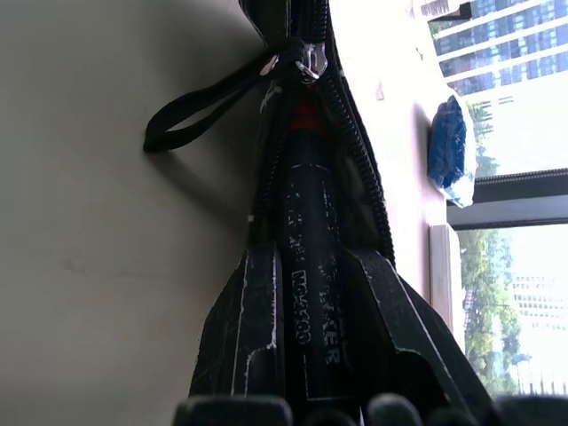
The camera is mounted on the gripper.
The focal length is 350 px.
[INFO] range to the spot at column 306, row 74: 4 in
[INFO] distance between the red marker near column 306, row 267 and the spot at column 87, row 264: 3 in
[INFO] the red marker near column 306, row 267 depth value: 3 in
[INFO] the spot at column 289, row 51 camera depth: 4 in
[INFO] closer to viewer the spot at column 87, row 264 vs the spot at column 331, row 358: the spot at column 331, row 358
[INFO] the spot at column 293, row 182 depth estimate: 4 in
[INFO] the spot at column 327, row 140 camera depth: 4 in
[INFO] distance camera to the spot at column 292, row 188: 4 in
